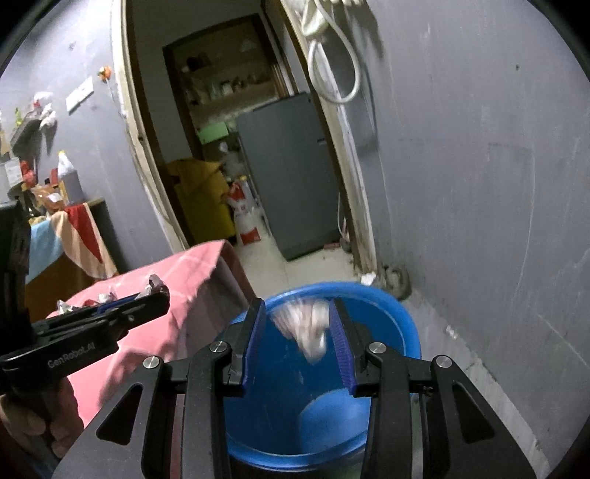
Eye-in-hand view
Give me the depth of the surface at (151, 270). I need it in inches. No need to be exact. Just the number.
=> 16
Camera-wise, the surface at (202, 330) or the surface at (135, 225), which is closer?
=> surface at (202, 330)
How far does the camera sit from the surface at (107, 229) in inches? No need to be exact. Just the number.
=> 28
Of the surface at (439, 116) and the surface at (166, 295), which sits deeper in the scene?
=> surface at (439, 116)
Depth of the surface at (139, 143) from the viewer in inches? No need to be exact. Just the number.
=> 25
